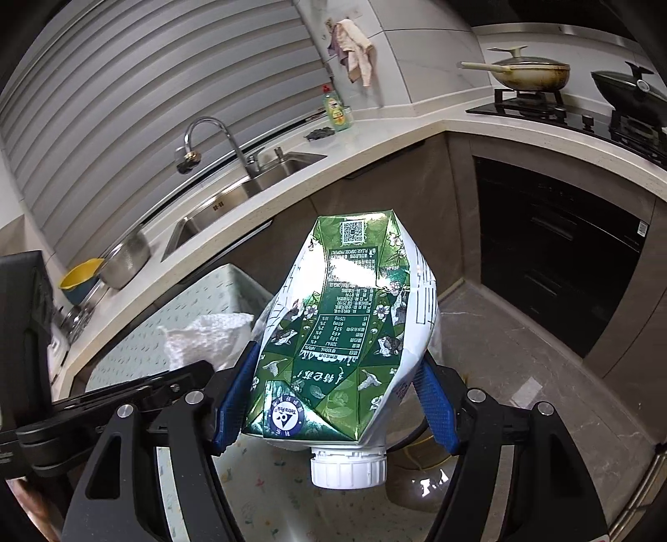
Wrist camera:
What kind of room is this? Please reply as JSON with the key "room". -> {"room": "kitchen"}
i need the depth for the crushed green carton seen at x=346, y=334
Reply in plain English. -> From the viewpoint of this photo, the crushed green carton seen at x=346, y=334 is 10.4 centimetres away.
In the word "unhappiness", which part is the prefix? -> "un-"
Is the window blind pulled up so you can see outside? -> No, it's closed.
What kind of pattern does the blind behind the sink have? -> It has wide horizontal grey bands.
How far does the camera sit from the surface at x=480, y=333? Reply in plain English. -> The camera is separated from the surface at x=480, y=333 by 94.6 centimetres.
